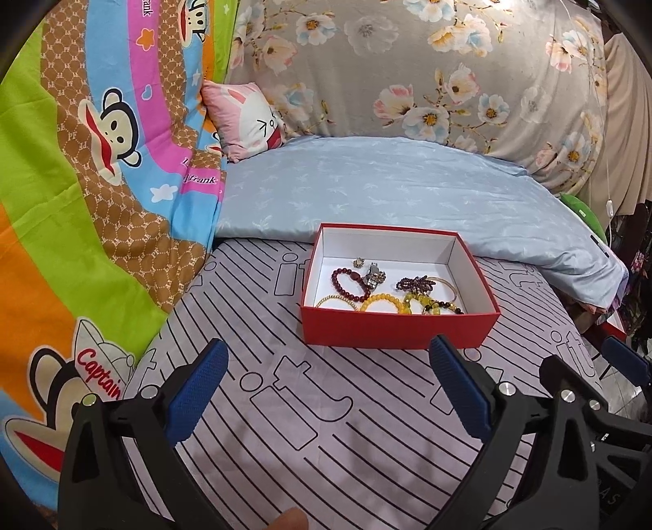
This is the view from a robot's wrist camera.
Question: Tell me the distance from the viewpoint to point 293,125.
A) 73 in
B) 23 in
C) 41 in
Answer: C

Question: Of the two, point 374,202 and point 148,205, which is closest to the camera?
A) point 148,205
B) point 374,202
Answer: A

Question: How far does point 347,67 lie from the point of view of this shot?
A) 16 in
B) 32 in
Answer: B

